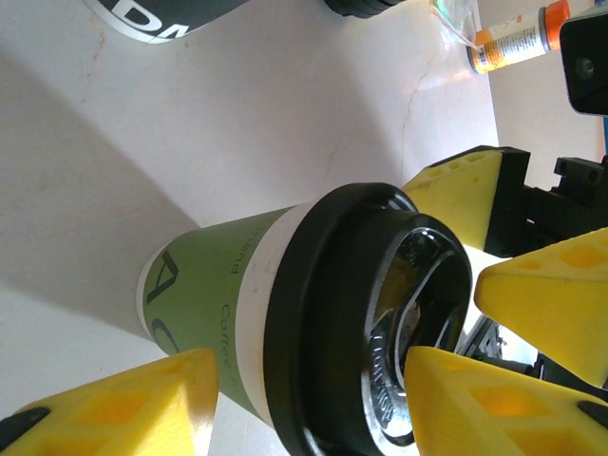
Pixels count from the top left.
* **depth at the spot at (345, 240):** 9.8 centimeters
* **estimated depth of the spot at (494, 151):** 20.2 centimeters
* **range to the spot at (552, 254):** 11.2 centimeters
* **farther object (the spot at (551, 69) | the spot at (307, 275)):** the spot at (551, 69)
